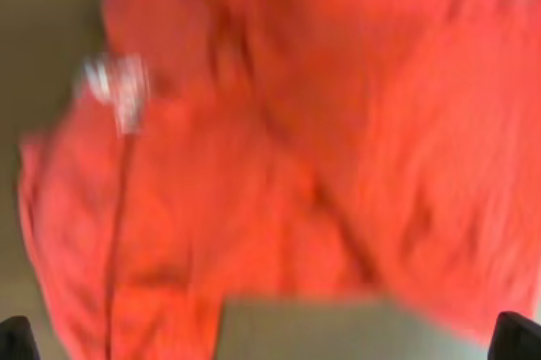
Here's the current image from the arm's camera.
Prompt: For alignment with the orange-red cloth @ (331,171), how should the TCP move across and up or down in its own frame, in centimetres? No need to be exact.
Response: Move 7 centimetres right and 14 centimetres down.

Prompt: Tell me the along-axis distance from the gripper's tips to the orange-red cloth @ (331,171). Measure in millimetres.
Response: Something like 370 millimetres.

